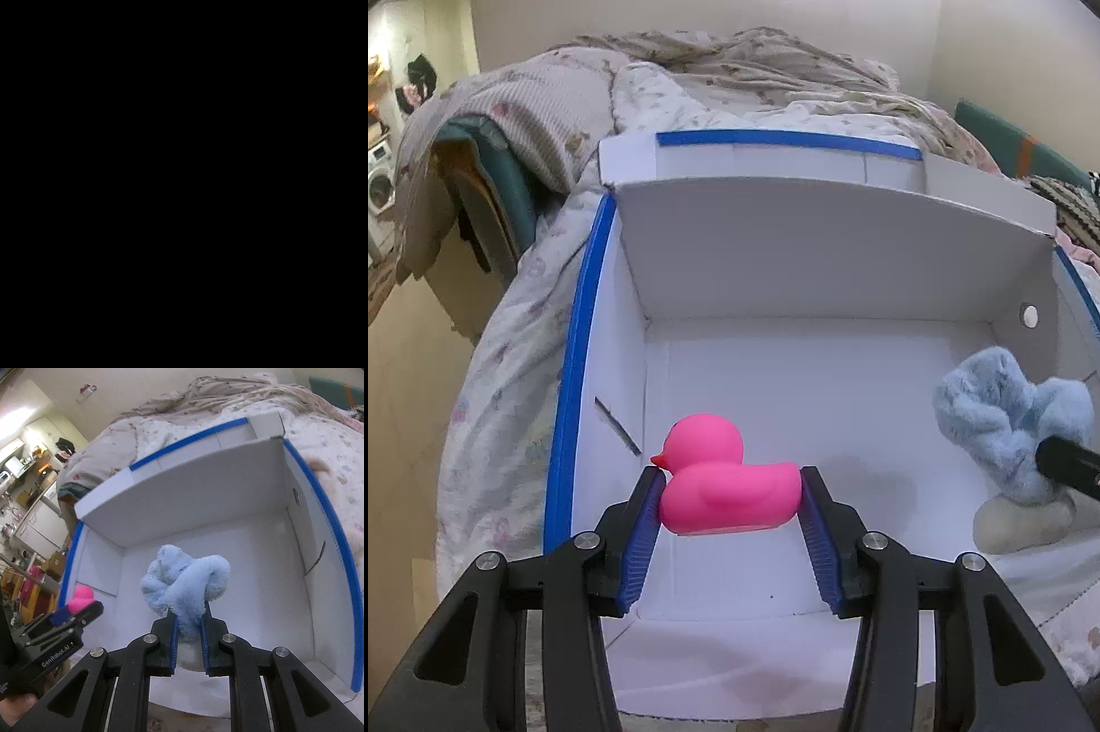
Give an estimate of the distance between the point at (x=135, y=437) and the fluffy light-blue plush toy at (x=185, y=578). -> 0.99 m
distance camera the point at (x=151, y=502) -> 0.23 m
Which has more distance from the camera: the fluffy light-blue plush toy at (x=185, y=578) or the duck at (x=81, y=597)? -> The duck
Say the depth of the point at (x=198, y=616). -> 0.10 m
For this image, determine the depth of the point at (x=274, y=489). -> 0.19 m
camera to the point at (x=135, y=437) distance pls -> 0.80 m
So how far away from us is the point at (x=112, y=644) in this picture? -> 0.27 m
